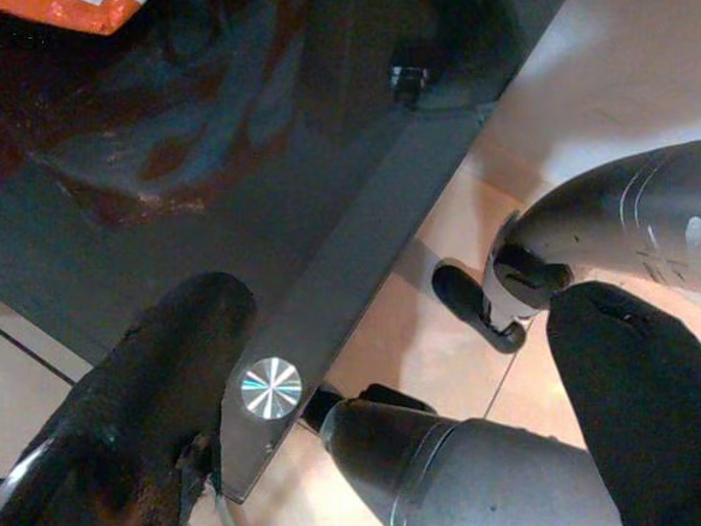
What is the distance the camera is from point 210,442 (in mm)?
81

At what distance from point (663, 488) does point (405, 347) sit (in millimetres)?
799

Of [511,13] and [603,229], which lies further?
[603,229]

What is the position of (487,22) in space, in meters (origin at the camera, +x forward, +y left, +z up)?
(0.304, -0.086, 0.151)

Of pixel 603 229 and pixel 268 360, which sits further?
pixel 603 229

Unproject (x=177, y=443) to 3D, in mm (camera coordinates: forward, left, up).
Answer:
(68, 24, -25)

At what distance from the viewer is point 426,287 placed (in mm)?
888

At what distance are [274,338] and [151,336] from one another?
0.567ft

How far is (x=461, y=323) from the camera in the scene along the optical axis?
88.0 cm

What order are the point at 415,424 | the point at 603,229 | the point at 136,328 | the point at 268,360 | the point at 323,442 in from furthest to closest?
1. the point at 323,442
2. the point at 603,229
3. the point at 415,424
4. the point at 268,360
5. the point at 136,328

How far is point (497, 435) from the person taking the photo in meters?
0.26

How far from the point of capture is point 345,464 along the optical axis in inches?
14.32

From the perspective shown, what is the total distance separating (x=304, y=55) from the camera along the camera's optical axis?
287mm

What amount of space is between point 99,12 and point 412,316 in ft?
2.29

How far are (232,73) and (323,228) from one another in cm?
10.7

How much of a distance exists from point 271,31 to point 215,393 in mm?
261

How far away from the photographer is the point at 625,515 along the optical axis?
0.07 meters

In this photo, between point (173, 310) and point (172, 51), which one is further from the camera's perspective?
point (172, 51)

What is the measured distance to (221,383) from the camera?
0.09 m

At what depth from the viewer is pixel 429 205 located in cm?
27.2

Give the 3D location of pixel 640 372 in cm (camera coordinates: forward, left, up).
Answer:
(7.5, -4.5, -1.7)

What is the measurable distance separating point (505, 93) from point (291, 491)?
0.66 m

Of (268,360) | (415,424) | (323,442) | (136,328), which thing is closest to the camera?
(136,328)
